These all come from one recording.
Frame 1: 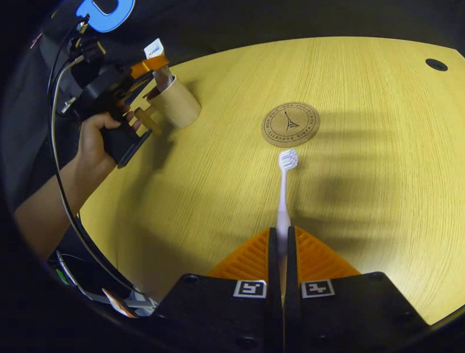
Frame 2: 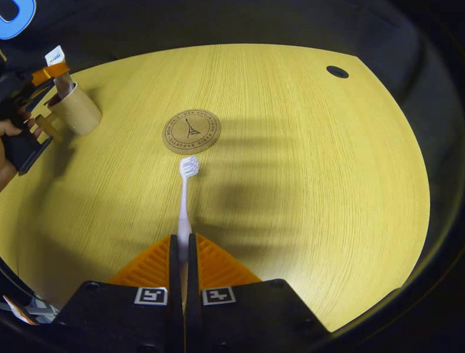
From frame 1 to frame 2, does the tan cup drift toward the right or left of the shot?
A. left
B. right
A. left
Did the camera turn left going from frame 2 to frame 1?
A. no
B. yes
B. yes
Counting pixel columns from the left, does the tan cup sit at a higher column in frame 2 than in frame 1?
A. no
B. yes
A. no
